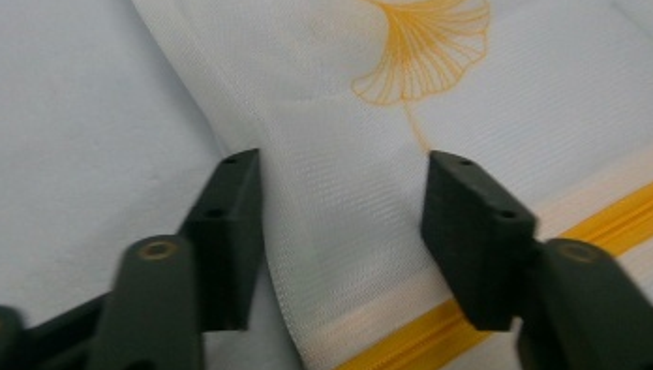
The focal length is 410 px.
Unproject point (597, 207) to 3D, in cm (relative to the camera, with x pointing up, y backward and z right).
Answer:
(-0.7, -12.7, 8.4)

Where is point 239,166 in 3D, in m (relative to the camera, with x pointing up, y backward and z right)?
(0.004, -0.093, -0.020)

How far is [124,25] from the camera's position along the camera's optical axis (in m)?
0.133

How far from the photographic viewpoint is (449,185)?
89 millimetres

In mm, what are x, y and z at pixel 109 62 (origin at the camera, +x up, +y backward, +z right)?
(39, -130, -70)

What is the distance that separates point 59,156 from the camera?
120 millimetres

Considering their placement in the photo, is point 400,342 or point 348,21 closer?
point 400,342

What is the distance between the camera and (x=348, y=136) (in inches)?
4.36

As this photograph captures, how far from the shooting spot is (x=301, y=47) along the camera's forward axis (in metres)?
0.136

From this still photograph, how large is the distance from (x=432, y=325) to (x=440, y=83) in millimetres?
80

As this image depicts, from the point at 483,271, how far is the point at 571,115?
0.089 metres

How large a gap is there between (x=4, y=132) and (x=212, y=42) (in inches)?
2.65

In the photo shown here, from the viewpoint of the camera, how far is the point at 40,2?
130 millimetres

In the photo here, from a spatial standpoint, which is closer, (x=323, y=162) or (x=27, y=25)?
(x=323, y=162)

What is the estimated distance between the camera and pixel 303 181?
10.3cm

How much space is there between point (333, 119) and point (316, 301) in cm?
5.0

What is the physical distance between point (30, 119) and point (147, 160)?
36 mm

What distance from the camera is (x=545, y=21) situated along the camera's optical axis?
0.141 metres

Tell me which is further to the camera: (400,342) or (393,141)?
(393,141)

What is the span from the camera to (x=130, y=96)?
12.9 centimetres
